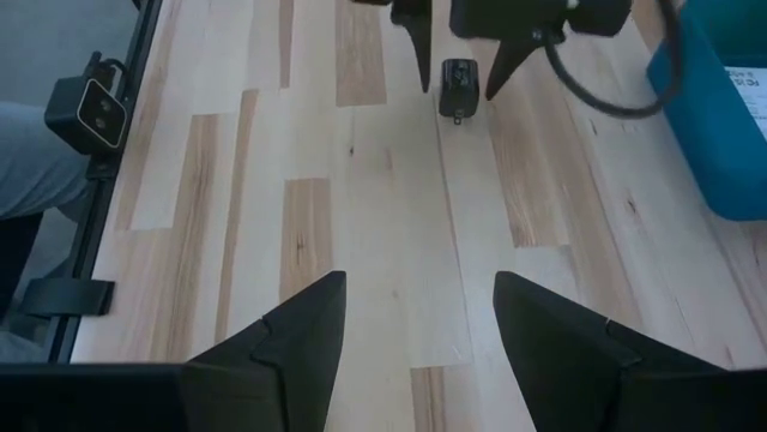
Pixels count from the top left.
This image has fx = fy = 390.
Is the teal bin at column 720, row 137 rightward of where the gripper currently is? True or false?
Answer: true
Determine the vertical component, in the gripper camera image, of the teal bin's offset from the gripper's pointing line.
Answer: up 1.2 cm
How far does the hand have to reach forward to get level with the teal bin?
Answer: 19.7 cm
